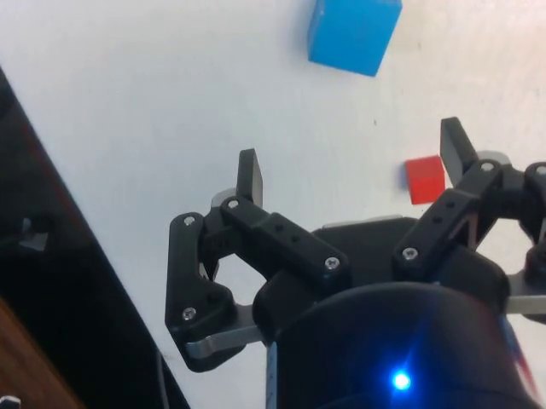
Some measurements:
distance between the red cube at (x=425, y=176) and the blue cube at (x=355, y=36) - 6 inches
